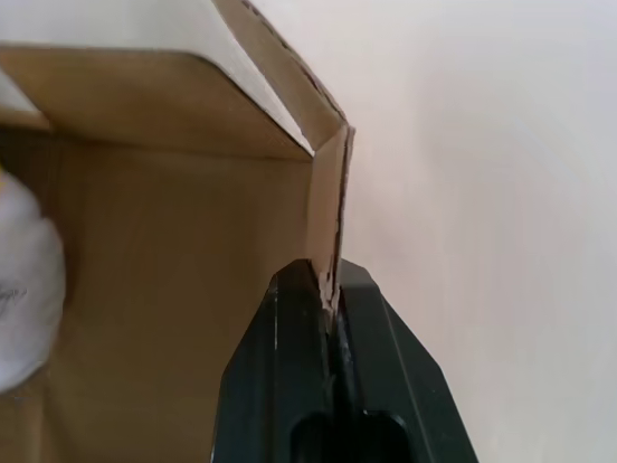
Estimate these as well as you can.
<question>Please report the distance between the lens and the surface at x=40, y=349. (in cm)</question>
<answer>It's roughly 12.3 centimeters from the lens.</answer>
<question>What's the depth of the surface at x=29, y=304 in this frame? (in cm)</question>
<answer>12.0 centimeters, roughly.</answer>
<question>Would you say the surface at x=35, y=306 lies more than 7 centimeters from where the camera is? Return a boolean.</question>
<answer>true</answer>
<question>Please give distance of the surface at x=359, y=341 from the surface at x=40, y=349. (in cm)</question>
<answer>approx 10.6 centimeters</answer>
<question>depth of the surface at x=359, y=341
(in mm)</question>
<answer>It's 62 millimeters away.</answer>
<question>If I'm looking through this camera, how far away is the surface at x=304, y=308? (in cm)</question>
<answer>The depth is 6.8 centimeters.</answer>
